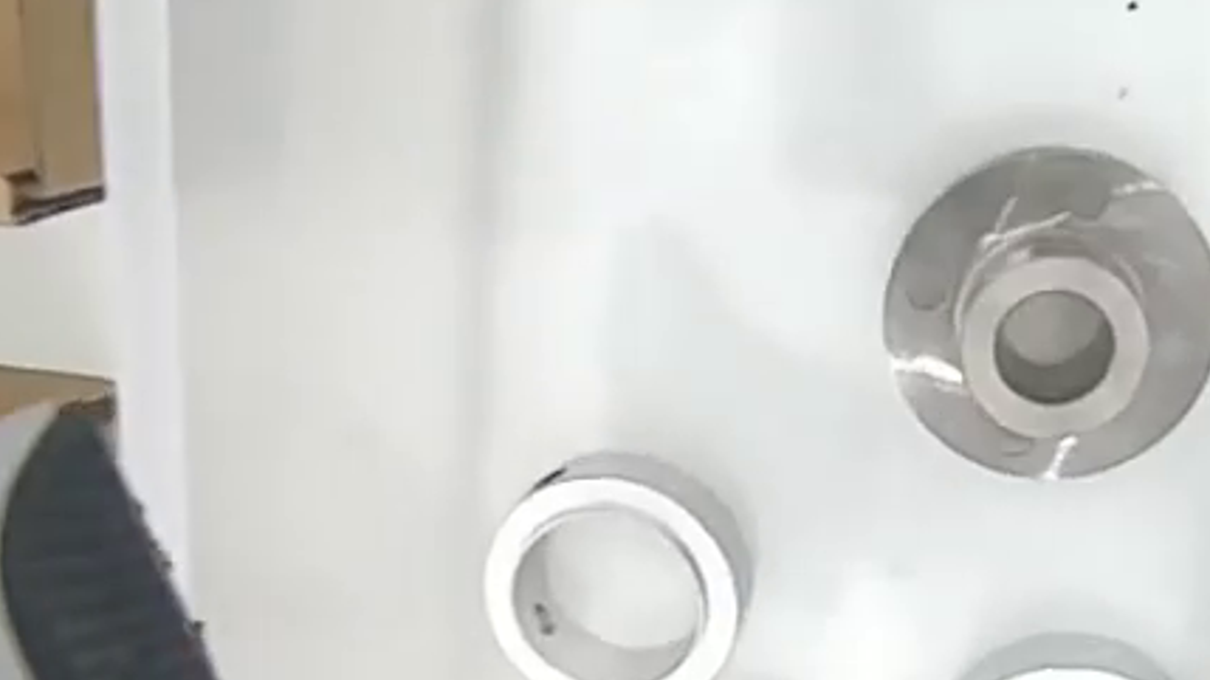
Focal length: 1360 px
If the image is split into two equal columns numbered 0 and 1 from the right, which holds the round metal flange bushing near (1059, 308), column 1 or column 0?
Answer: column 0
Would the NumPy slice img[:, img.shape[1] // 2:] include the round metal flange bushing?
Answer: yes
